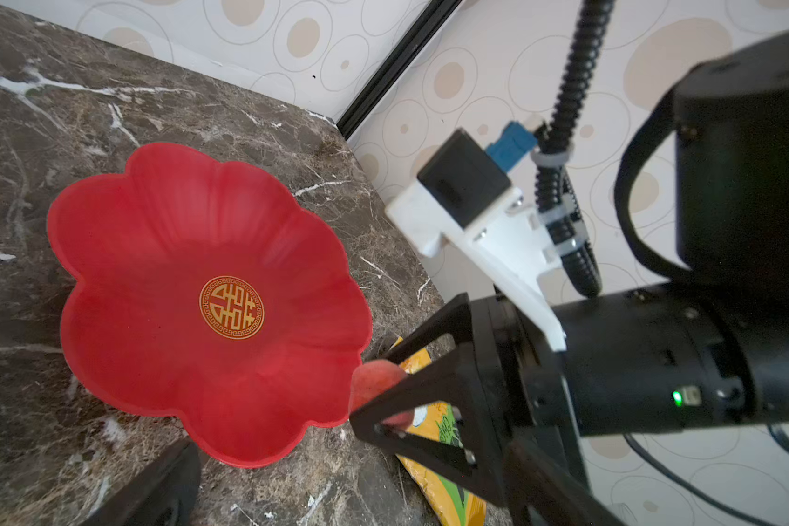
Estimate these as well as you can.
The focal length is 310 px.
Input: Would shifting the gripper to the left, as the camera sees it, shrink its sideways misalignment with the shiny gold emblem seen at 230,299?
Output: yes
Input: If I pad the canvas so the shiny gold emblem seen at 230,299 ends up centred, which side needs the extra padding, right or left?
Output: left
